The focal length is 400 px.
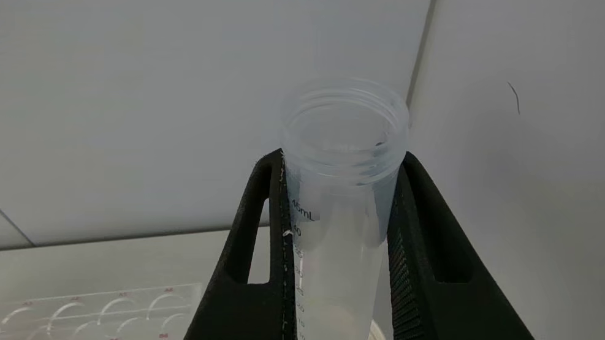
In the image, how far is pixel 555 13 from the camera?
179 mm

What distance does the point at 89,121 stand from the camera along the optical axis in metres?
0.327

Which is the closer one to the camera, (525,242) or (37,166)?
(525,242)

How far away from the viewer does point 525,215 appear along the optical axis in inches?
8.32

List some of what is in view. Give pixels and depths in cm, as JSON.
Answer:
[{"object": "empty test tube", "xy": [340, 198], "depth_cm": 14.4}]

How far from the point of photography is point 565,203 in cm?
18.2

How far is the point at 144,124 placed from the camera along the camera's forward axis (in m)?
0.337

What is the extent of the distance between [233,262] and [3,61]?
269 millimetres

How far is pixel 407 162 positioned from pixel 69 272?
0.381 meters

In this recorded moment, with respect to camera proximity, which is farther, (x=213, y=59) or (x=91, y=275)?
(x=91, y=275)

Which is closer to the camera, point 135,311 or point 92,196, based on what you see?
point 135,311

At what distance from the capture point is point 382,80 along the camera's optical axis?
338 mm

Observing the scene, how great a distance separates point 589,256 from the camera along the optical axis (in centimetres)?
17.0

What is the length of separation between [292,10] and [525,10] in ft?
0.488

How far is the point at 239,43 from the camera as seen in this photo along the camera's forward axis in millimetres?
295

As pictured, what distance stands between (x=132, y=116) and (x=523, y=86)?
28.2cm

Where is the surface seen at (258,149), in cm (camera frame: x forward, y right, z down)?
(37.5, -4.1, -1.9)

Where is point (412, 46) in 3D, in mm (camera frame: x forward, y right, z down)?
(317, 87, -98)
